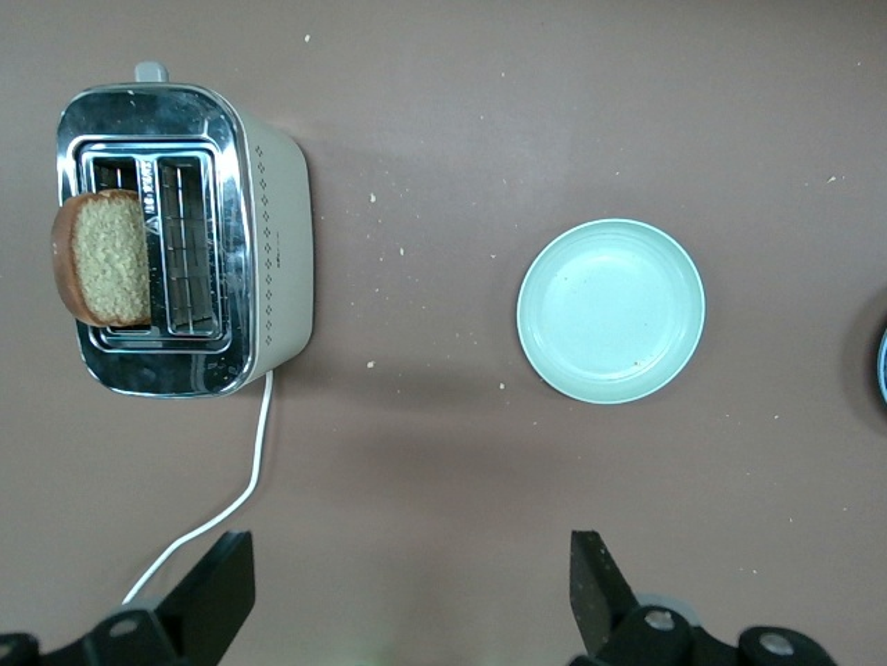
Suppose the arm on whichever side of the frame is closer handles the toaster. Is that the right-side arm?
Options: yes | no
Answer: no
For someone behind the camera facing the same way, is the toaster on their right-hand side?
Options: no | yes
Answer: no
